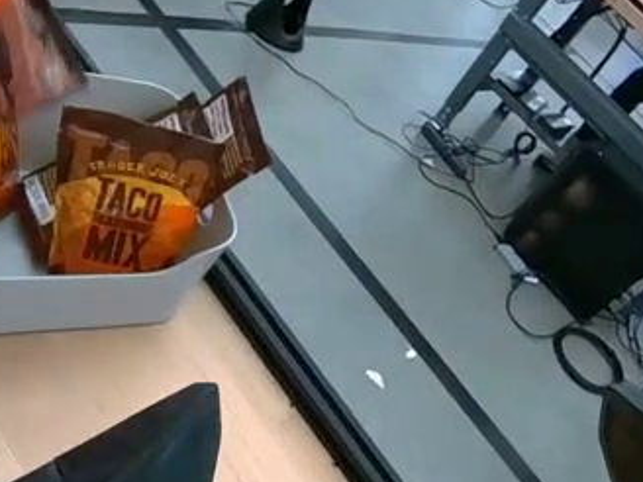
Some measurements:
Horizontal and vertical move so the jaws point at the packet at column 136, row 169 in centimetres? About 12.2 centimetres left and 0.4 centimetres up.
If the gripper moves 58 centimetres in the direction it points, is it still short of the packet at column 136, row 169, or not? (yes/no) No
